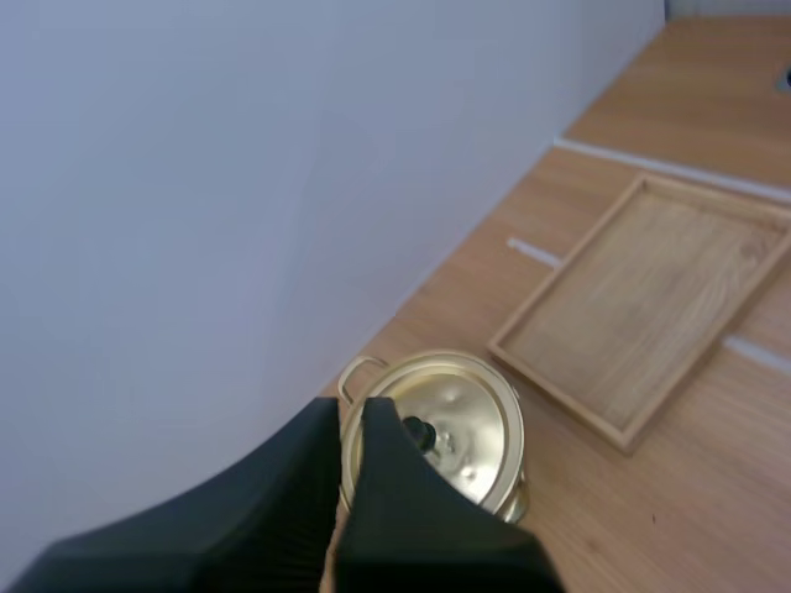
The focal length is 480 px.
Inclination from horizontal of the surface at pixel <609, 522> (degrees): 0°
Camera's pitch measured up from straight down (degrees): 46°
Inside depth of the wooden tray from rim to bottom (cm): 1.6 cm
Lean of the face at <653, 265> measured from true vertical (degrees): 90°
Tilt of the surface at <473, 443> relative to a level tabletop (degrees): 5°
